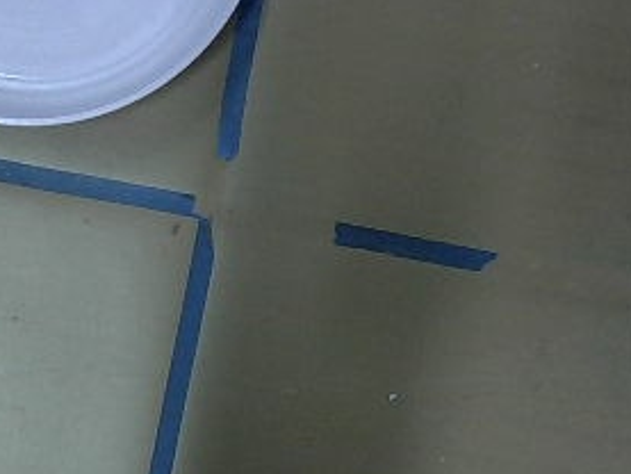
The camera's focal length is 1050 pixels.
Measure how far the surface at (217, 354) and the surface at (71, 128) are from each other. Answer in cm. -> 12.1
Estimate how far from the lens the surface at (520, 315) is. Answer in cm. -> 49.1
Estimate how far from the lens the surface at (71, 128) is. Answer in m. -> 0.460
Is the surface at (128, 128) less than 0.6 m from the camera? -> Yes.
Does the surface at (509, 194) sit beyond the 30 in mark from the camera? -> No.
